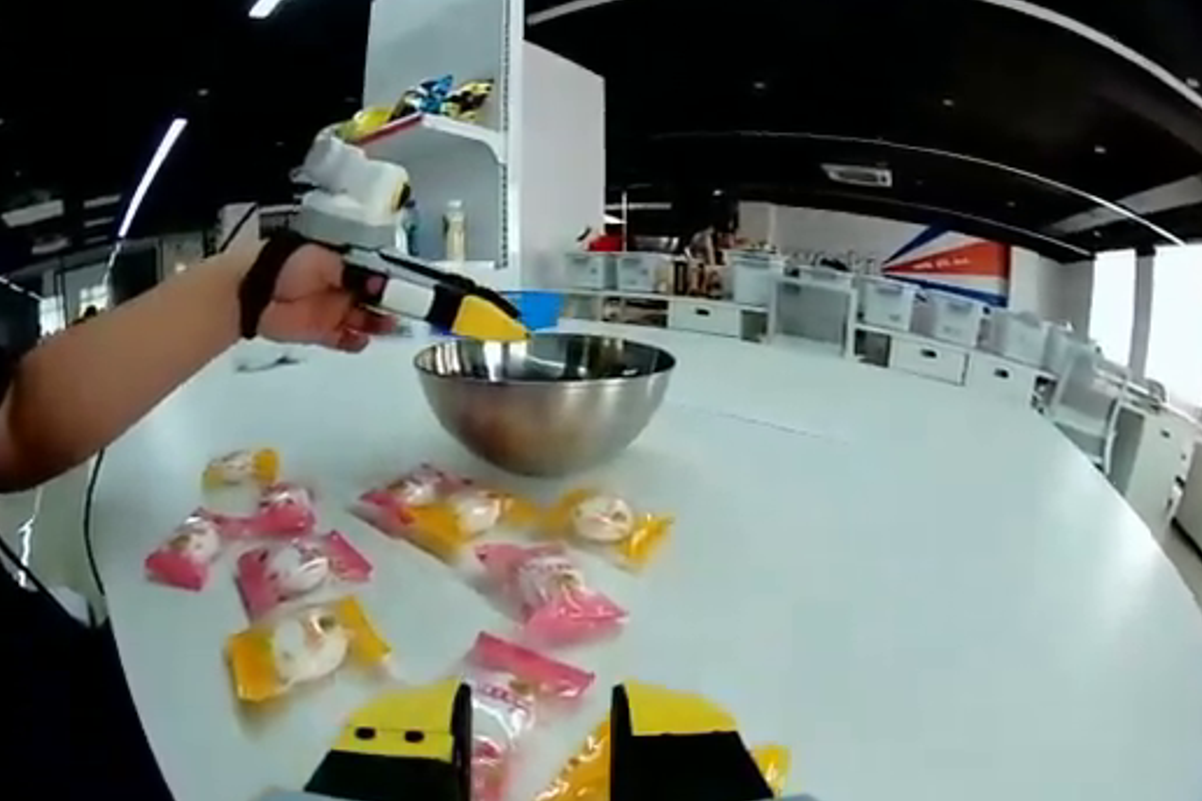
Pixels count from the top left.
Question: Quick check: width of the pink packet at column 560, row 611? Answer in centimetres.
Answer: 3.6 centimetres

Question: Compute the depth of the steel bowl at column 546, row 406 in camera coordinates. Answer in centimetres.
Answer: 29.7 centimetres

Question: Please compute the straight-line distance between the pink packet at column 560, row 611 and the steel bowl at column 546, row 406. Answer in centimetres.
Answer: 13.0 centimetres

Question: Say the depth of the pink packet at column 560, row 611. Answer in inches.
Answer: 8.4 inches

